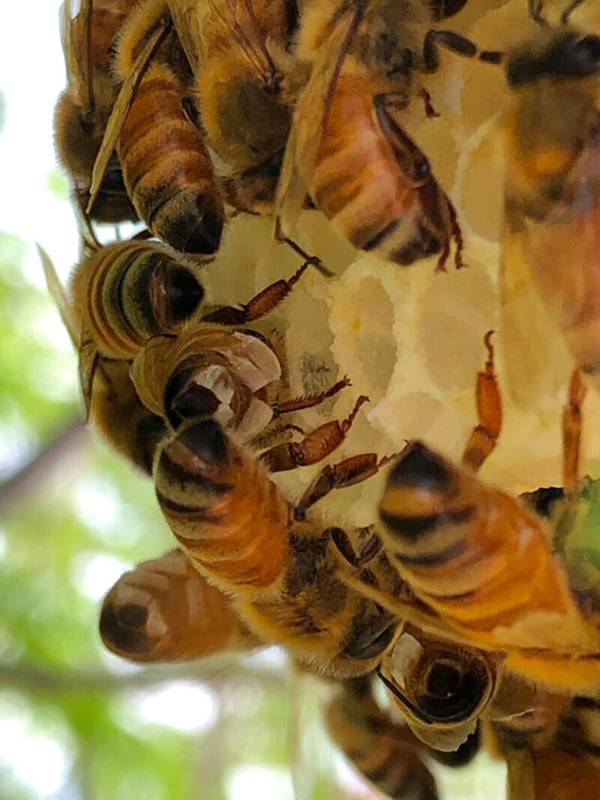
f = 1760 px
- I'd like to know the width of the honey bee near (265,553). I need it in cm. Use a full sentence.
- The honey bee near (265,553) is approximately 0.4 cm in width.
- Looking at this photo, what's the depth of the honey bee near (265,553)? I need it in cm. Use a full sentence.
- The camera depth at the honey bee near (265,553) is 6.8 cm.
